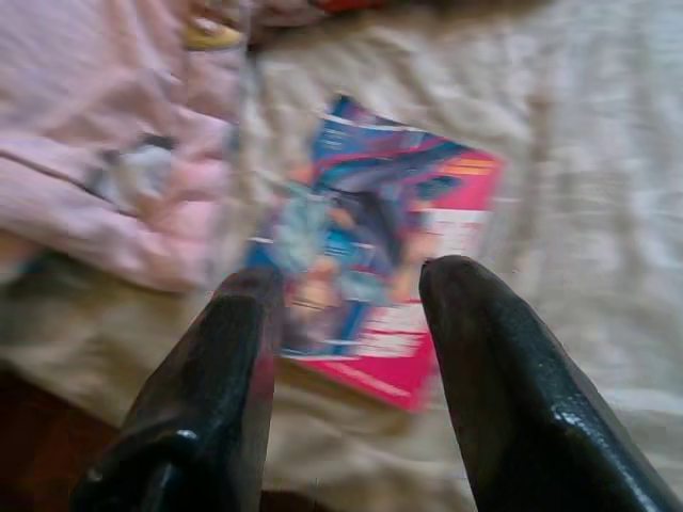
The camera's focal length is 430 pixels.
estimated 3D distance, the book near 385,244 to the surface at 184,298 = 14.6 cm
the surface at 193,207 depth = 30.7 cm
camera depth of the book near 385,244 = 30.7 cm
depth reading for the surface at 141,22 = 32.0 cm
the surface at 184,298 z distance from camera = 29.4 cm
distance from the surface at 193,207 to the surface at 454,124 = 22.2 cm
